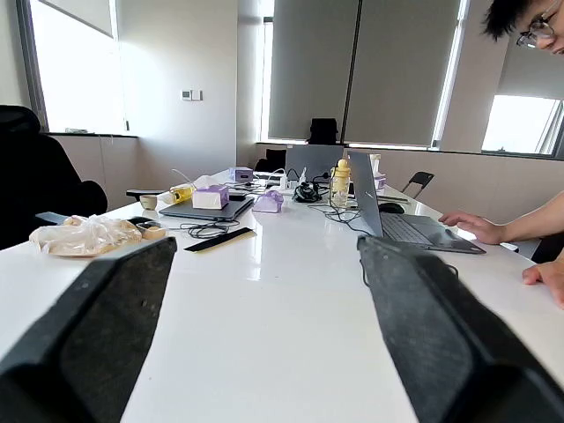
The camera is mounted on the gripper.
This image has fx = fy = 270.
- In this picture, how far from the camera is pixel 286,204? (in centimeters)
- roughly 104.3 centimetres
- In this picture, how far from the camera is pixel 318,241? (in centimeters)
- roughly 68.5 centimetres
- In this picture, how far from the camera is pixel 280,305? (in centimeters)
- roughly 41.5 centimetres
